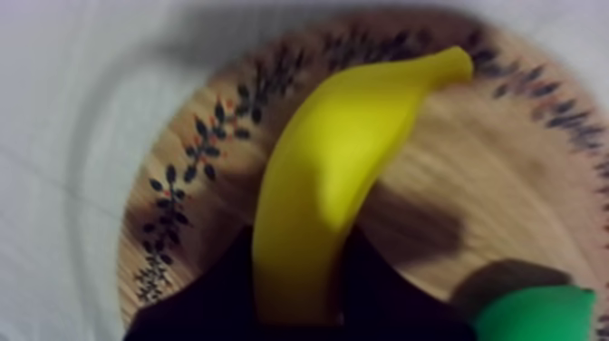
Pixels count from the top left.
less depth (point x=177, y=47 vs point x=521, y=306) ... Point x=521, y=306.
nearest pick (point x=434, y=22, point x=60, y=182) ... Point x=434, y=22.
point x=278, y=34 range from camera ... 15.4 cm.
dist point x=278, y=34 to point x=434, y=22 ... 7.1 cm.
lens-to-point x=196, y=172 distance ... 15.8 cm.
